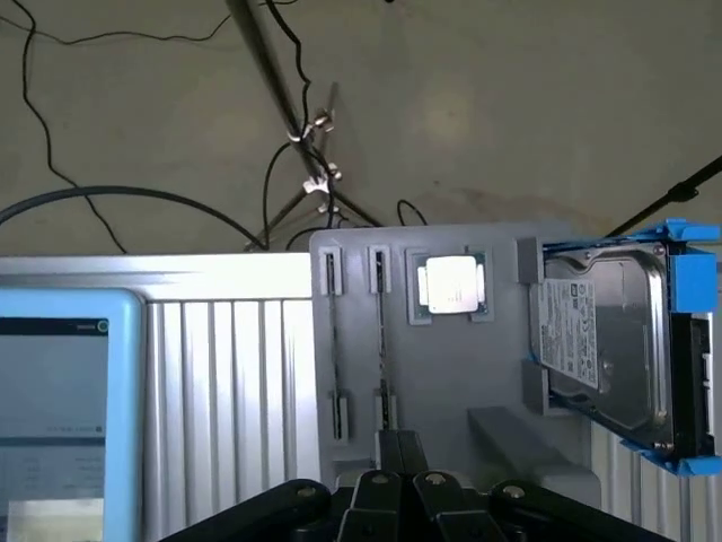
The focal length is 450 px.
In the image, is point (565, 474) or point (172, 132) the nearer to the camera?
point (565, 474)

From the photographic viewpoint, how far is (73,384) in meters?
0.317

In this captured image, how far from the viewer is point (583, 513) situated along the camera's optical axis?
9.2 centimetres

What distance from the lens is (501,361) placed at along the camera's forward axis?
1.133 feet

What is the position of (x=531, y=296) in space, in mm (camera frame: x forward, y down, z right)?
(336, 15, 130)

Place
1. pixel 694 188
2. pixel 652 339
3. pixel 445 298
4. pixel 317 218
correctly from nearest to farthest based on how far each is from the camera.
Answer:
pixel 652 339 < pixel 445 298 < pixel 694 188 < pixel 317 218

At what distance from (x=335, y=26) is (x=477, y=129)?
0.477 metres

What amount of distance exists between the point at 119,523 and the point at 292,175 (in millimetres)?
990

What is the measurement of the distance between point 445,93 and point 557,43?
34.8 cm

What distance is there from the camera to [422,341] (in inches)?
13.55

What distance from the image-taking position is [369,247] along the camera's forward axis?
322 millimetres

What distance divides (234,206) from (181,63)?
0.416m

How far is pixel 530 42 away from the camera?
121.5 centimetres

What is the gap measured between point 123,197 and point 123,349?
1.032 metres

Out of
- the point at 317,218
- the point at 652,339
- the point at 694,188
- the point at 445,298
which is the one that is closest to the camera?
the point at 652,339

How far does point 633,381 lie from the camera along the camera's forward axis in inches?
8.54

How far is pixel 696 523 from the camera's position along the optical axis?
0.357 m

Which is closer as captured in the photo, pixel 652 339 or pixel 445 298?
pixel 652 339

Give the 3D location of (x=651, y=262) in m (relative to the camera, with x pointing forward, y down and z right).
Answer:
(0.205, -0.006, 0.136)

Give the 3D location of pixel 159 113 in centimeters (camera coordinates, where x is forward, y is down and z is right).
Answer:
(119.9, -44.3, -54.6)

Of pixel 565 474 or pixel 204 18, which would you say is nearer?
pixel 565 474

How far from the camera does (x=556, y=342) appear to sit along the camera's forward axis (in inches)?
11.63

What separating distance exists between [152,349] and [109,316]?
46mm
